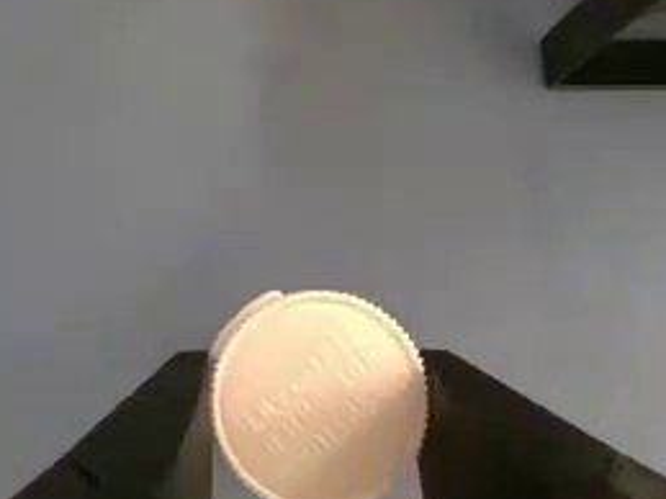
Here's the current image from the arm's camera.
1. Tell me how far into the scene point column 207, row 93 sits, measured from the camera. Answer in centimeters.
Approximately 16.7 cm
2. How much distance lies between point column 451, row 99 and point column 610, row 425, point to point in centimeters?
Approximately 7.3 cm
3. How far from the camera would you say point column 610, row 425 is in centimeters?
Approximately 17.2 cm
4. In this picture, how far from the camera is point column 415, row 50 in centimeters?
Approximately 17.8 cm
5. If I drew a straight line from point column 664, row 204 to point column 366, row 235, how long would it be in centimeters?
Approximately 6.5 cm
6. distance camera point column 459, row 286
Answer in centimeters.
Approximately 17.0 cm
7. Less than 30 cm from the camera: is that where point column 664, row 204 is?
Yes
